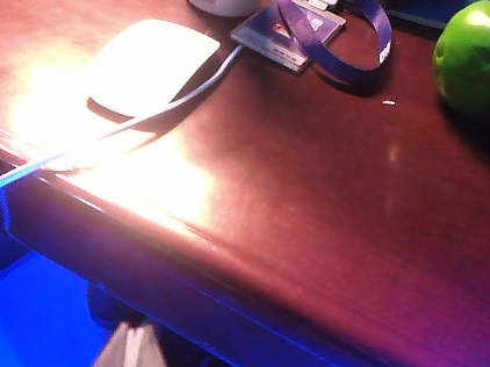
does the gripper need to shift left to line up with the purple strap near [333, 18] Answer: No
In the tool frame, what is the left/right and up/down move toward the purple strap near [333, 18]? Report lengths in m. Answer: right: 0.129, down: 0.058
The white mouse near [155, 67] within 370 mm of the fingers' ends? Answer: Yes
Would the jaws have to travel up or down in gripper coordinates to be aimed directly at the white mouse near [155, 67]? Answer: down
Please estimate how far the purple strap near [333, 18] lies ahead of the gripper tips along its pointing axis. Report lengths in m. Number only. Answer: 0.366
